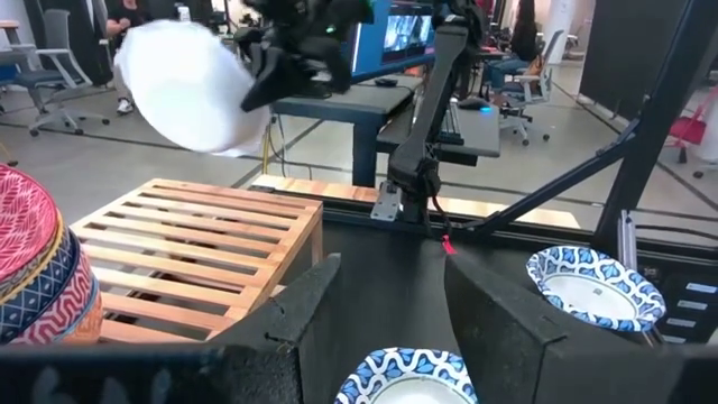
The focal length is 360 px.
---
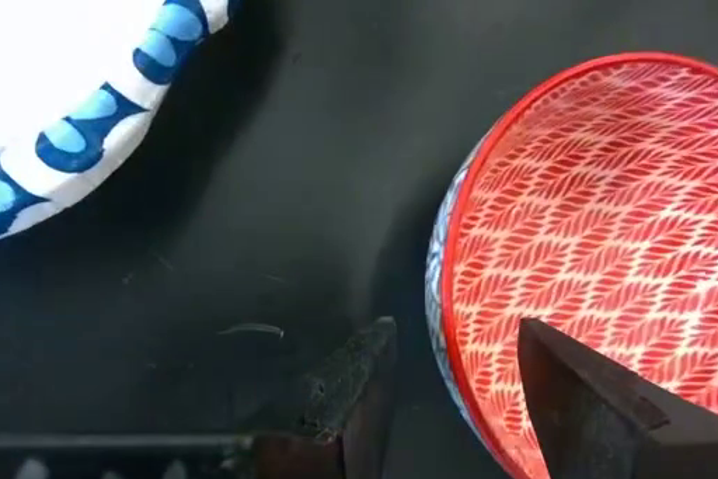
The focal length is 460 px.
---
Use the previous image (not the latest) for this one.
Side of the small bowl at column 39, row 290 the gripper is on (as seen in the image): right
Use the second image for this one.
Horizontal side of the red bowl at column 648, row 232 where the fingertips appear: left
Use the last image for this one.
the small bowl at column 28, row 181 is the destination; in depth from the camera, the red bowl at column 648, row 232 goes closer
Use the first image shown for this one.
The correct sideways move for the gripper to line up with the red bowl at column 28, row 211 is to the left.
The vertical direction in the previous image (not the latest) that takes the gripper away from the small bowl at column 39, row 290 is up.
